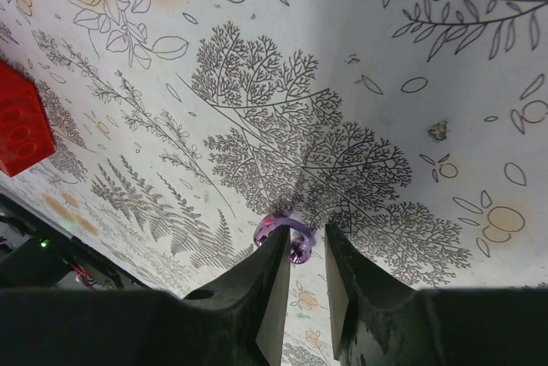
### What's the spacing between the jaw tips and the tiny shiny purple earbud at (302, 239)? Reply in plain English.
The separation between the fingertips and the tiny shiny purple earbud at (302, 239) measures 11 mm.

